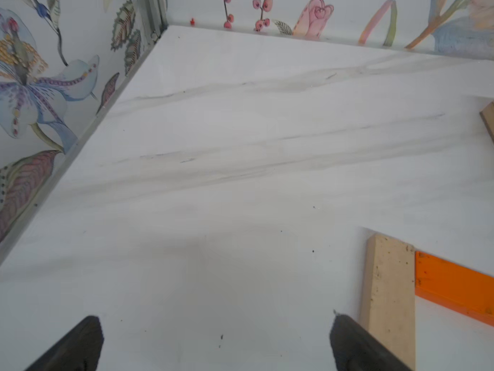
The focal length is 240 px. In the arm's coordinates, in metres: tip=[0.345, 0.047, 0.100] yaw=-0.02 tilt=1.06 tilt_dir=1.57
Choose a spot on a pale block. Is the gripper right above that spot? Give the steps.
Pale block: at (389, 289)
Where the gripper would land: (222, 346)
Error right in the image ≈ 0.121 m
Error up in the image ≈ 0.030 m
Image right, in the arm's axes = (cos(yaw), sin(yaw)) = (cos(-0.02), sin(-0.02)) = (1.000, -0.020)
Image up, in the arm's axes = (-sin(yaw), cos(yaw)) = (0.020, 1.000)
Move = error right * image right + error up * image up = 0.121 * (1.000, -0.020) + 0.030 * (0.020, 1.000) = (0.122, 0.028) m
New position = tip + move = (0.345, 0.047) + (0.122, 0.028) = (0.467, 0.075) m
Distance to move = sqrt(0.122^2 + 0.028^2) = 0.125 m
Lined up (within 0.02 m)? 0.125 >= 0.02, so no
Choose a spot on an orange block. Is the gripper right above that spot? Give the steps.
Orange block: at (486, 300)
Where the gripper would land: (222, 346)
Error right in the image ≈ 0.186 m
Error up in the image ≈ 0.024 m
Image right, in the arm's axes = (cos(yaw), sin(yaw)) = (cos(-0.02), sin(-0.02)) = (1.000, -0.020)
Image up, in the arm's axes = (-sin(yaw), cos(yaw)) = (0.020, 1.000)
Move = error right * image right + error up * image up = 0.186 * (1.000, -0.020) + 0.024 * (0.020, 1.000) = (0.186, 0.020) m
New position = tip + move = (0.345, 0.047) + (0.186, 0.020) = (0.531, 0.067) m
Distance to move = sqrt(0.186^2 + 0.020^2) = 0.187 m
Lined up (within 0.02 m)? 0.187 >= 0.02, so no
